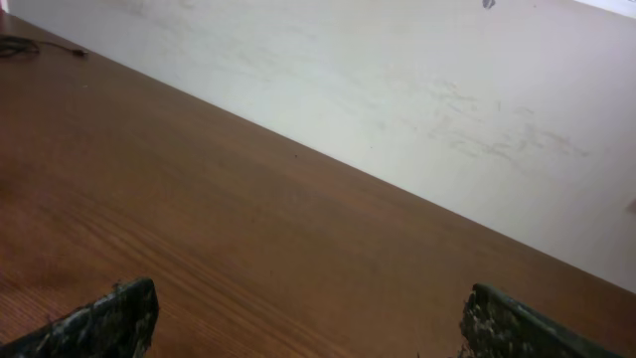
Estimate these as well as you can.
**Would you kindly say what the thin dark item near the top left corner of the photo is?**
A black cable

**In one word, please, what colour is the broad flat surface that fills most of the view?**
Brown

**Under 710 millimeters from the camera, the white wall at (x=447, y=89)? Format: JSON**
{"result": true}

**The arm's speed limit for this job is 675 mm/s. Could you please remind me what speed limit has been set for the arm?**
The arm's speed limit is set to 675 mm/s.

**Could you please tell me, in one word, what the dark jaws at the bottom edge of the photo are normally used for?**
Gripping

